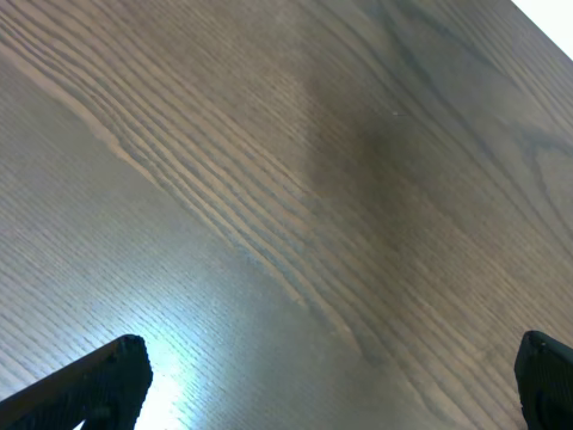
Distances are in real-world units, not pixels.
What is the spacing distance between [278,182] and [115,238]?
13.8 cm

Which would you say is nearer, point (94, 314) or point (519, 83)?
point (94, 314)

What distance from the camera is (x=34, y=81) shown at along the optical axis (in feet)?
1.069

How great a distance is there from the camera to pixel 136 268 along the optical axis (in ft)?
1.050

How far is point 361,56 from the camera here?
0.347 metres

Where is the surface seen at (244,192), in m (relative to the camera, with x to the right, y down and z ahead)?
(-0.035, -0.018, 0.330)

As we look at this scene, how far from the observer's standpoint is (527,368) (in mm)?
85

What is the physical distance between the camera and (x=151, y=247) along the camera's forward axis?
1.056 ft

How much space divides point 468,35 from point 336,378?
0.339 metres

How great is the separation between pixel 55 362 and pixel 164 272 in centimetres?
10.3

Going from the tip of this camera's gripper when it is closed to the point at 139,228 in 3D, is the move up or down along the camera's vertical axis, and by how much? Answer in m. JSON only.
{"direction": "up", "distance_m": 0.023}

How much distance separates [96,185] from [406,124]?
0.268 metres

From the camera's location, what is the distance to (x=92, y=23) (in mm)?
333

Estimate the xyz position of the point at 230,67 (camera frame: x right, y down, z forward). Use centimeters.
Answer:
(-4.7, -12.6, 33.8)

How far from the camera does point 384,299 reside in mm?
331

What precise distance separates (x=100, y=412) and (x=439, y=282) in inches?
12.14

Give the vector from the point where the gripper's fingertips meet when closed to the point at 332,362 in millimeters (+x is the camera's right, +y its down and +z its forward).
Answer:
(31, 91, 229)

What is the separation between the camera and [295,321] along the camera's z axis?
0.325 m

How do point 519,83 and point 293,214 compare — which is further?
point 519,83

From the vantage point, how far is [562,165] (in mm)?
352

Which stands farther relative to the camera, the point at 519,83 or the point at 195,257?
the point at 519,83

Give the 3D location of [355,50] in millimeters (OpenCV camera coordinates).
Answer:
(63, -149, 347)

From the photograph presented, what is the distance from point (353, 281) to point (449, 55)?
0.230 m

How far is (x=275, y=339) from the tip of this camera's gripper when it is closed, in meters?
0.239

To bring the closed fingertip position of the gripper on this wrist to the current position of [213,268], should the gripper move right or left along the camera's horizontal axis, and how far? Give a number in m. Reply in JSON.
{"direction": "left", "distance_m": 0.067}
